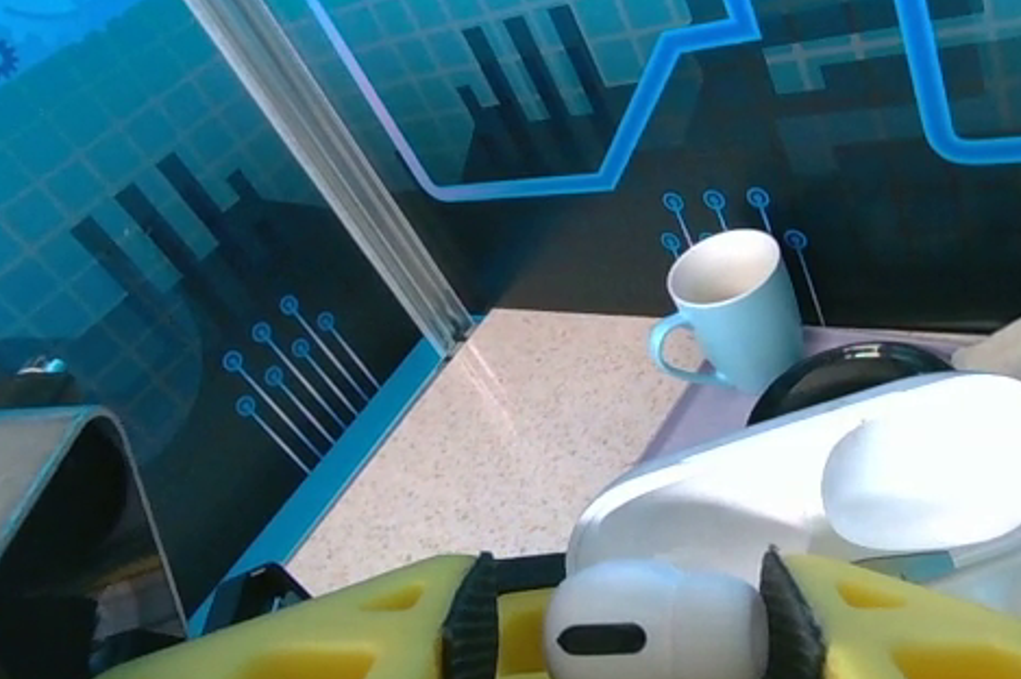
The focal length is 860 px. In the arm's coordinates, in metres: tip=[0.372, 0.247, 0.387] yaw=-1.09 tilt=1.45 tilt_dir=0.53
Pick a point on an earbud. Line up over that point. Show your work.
Earbud: at (656, 638)
Spot straight below the gripper: (627, 597)
Gap right in the image: about 0.006 m
Gap up in the image: about -0.010 m
Image right, in the arm's axes = (cos(yaw), sin(yaw)) = (cos(-1.09), sin(-1.09)) = (0.462, -0.887)
Image up, in the arm's axes = (-sin(yaw), cos(yaw)) = (0.887, 0.462)
Move = gap right * image right + gap up * image up = 0.006 * (0.462, -0.887) + (-0.010) * (0.887, 0.462) = (-0.006, -0.010) m
Target = tip + move = (0.372, 0.247) + (-0.006, -0.010) = (0.366, 0.237) m
Length of the move = sqrt((-0.006)^2 + (-0.010)^2) = 0.012 m
Lined up already (within 0.02 m)? 0.012 < 0.02, so yes
